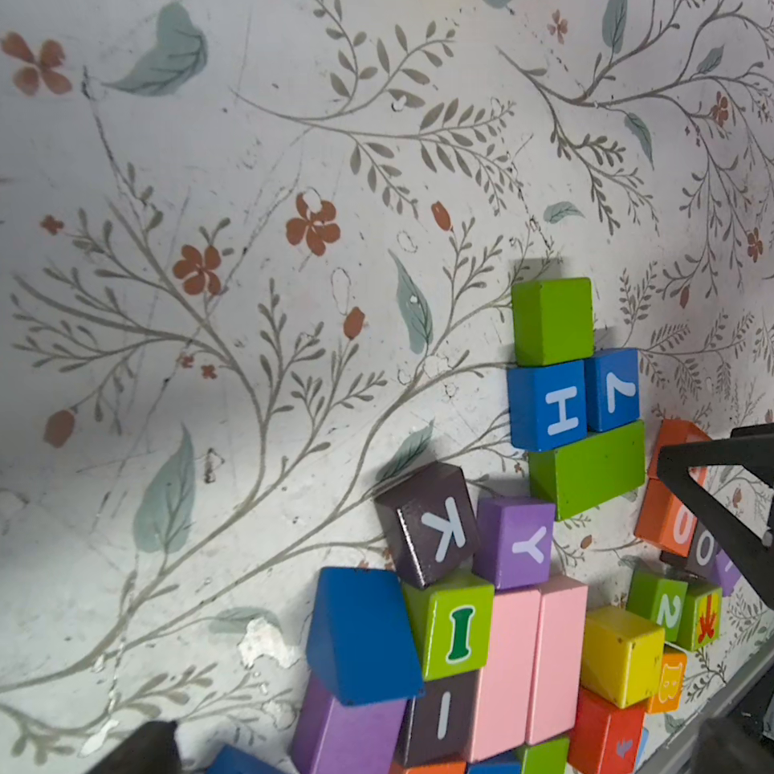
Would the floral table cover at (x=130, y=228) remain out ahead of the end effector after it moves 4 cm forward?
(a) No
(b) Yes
b
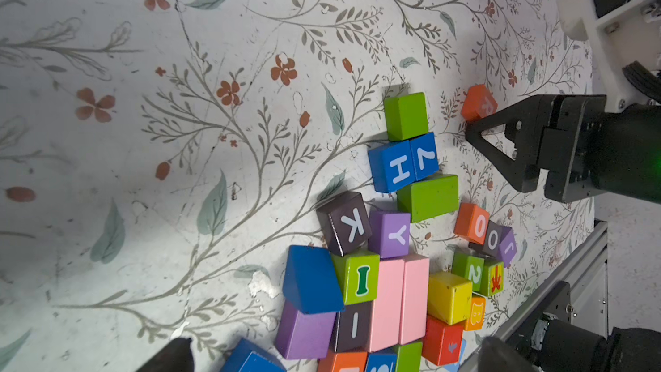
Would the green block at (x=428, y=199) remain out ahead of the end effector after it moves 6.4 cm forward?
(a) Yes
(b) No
a
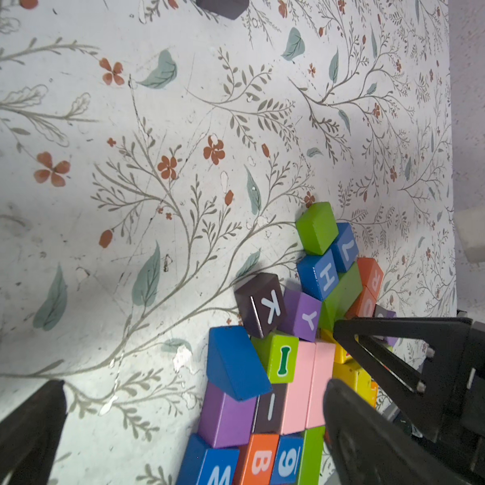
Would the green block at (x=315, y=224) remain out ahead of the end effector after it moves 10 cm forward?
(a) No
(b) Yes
b
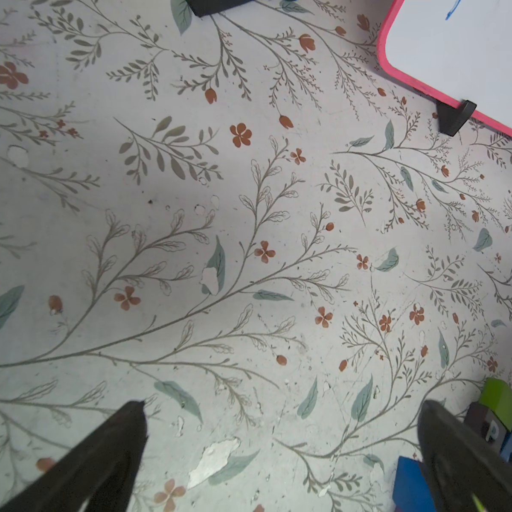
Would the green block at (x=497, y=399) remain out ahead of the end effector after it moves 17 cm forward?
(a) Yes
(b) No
b
